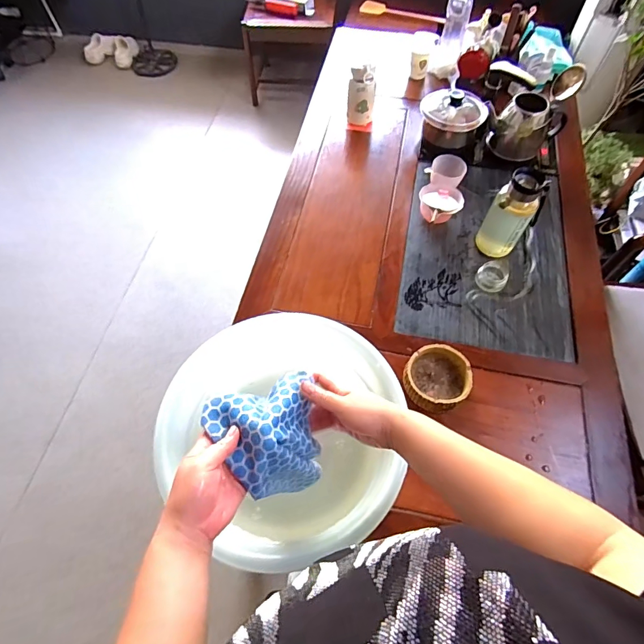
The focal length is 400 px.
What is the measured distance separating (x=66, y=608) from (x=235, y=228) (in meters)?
1.55

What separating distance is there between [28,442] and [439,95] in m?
1.70

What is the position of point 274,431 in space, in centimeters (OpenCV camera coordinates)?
(-5.4, 12.5, 45.5)

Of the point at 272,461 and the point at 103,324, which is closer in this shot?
the point at 272,461

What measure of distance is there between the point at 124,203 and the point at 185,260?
1.397 ft

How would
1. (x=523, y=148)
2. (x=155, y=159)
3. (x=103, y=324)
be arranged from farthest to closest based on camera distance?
(x=155, y=159) > (x=103, y=324) > (x=523, y=148)

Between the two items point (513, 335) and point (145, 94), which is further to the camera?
point (145, 94)

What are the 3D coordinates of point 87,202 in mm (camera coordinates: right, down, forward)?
(-1086, -554, 1848)

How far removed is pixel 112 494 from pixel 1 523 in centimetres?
30.8

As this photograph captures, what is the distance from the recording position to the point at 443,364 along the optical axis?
0.79 meters

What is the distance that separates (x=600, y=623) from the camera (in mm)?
210

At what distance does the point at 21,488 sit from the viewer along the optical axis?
4.293 ft

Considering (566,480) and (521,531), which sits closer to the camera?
(521,531)

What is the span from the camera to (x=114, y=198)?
74.19 inches

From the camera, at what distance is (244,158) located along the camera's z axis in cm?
208.7

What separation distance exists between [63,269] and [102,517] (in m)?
1.02

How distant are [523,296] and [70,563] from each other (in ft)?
5.23

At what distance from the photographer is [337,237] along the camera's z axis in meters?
0.95

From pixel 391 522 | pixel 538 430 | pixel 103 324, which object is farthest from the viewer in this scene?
pixel 103 324

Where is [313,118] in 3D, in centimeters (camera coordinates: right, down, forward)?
(-2.4, -58.6, 115.0)

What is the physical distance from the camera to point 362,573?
28.1cm

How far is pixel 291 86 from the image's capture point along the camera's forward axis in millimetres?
2218

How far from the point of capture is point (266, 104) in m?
2.20
